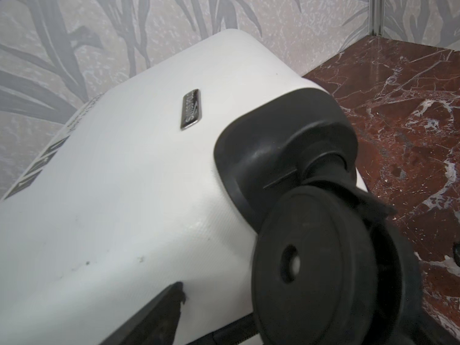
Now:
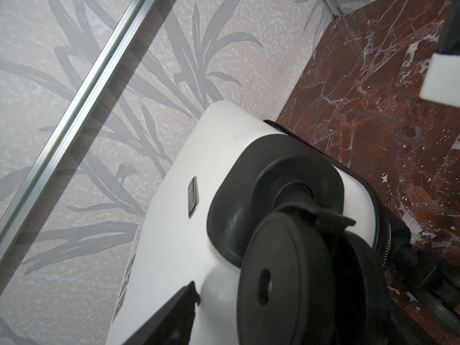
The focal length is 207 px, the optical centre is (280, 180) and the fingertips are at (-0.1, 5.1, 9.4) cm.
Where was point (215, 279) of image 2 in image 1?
[210, 209]
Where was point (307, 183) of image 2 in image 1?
[347, 161]
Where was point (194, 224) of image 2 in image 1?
[191, 139]
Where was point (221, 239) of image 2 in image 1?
[230, 169]
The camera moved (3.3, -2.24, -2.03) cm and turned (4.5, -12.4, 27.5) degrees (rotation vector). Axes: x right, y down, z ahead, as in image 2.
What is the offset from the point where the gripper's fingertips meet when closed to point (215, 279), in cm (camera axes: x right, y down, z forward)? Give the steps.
Same point in image 1: (210, 209)
Lens distortion: small
Without the rotation = (210, 209) rotated by (-4.5, 12.4, -27.5) degrees = (279, 242)
Parallax in x = 279 - 215 = 64 px
Pixels from centre = 279 - 280 = -1 px
Depth = (focal length * move right - pixels from centre * move ahead) / parallax = (207 * 3.3 - (-1) * (-2.03)) / 64 = (683.1 - 2.03) / 64 = 681.07 / 64 = 10.6 cm
Right of the camera ~ -3.3 cm
Down from the camera ~ 4.8 cm
Offset = (right, down, depth) - fingertips = (-3.3, 4.8, 10.6) - (-0.1, 5.1, 9.4) = (-3.2, -0.3, 1.2) cm
Between the fingers? maybe
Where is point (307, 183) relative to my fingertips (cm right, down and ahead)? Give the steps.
Same point in image 1: (347, 161)
Lens distortion: small
Without the rotation = (347, 161) rotated by (-4.5, 12.4, -27.5) degrees = (384, 133)
Parallax in x = 384 - 307 = 77 px
Pixels from centre = 384 - 280 = 104 px
Depth = (focal length * move right - pixels from centre * move ahead) / parallax = (207 * 3.3 - 104 * (-2.03)) / 77 = (683.1 - (-211.12)) / 77 = 894.22 / 77 = 11.6 cm
Right of the camera = (x - centre x) * depth / focal length = (307 - 280) * 11.6 / 207 = 1.5 cm
Down from the camera = (y - centre y) * depth / focal length = (183 - 180) * 11.6 / 207 = 0.2 cm
Offset = (right, down, depth) - fingertips = (1.5, 0.2, 11.6) - (-0.1, 5.1, 9.4) = (1.6, -4.9, 2.2) cm
Between the fingers? no
